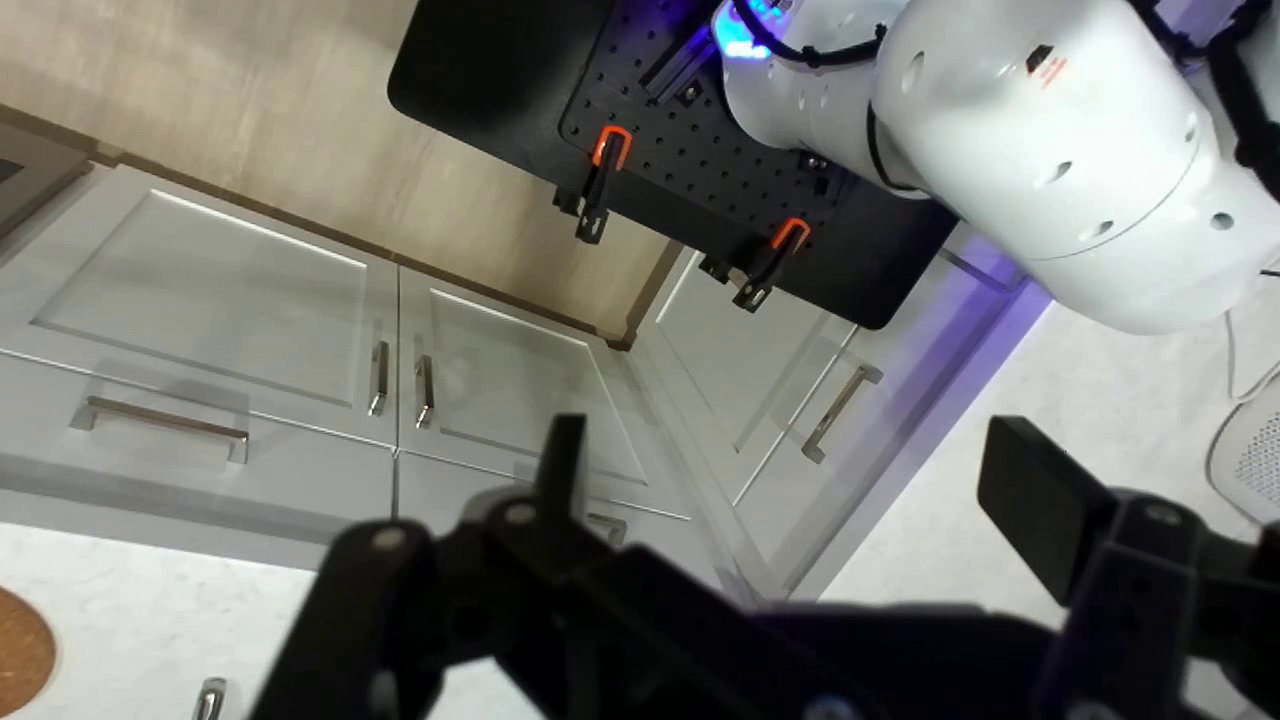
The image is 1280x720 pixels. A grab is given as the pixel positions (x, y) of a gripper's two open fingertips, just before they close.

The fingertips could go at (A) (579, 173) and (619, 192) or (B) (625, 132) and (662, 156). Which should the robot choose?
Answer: A

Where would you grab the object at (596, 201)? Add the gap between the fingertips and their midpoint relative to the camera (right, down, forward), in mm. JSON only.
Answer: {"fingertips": [[579, 176], [618, 189]], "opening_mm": 39, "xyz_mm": [-43, -167, 686]}

